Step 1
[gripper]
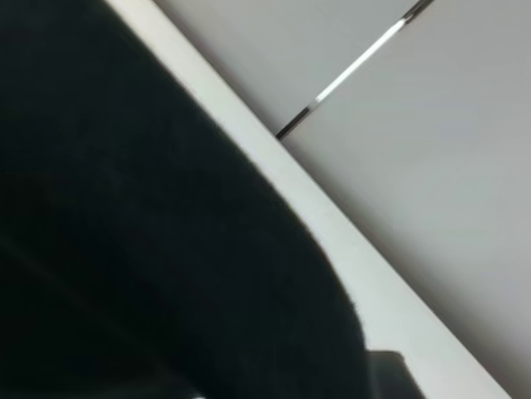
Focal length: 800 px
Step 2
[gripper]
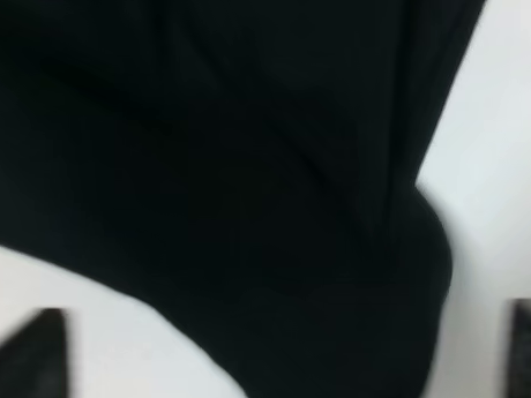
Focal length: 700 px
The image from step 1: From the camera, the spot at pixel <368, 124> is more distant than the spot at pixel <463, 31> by 111 millimetres.
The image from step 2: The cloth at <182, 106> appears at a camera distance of 255 millimetres.
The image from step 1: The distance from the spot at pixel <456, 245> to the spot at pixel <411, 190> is 69 millimetres.
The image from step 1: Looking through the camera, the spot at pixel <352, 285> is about 725 millimetres away.
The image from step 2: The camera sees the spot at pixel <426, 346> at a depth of 282 millimetres.
